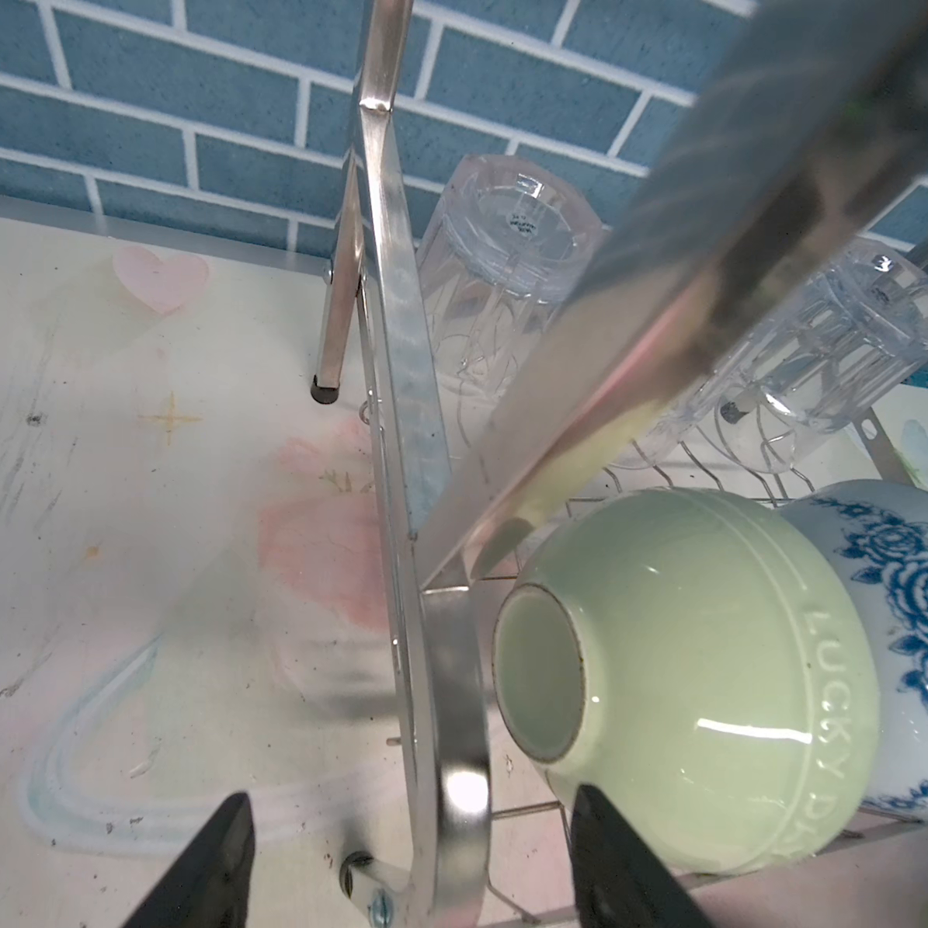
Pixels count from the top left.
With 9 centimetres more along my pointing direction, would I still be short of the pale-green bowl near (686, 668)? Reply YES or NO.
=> NO
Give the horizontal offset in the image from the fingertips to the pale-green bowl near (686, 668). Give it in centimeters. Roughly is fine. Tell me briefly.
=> Maybe 7 centimetres right.
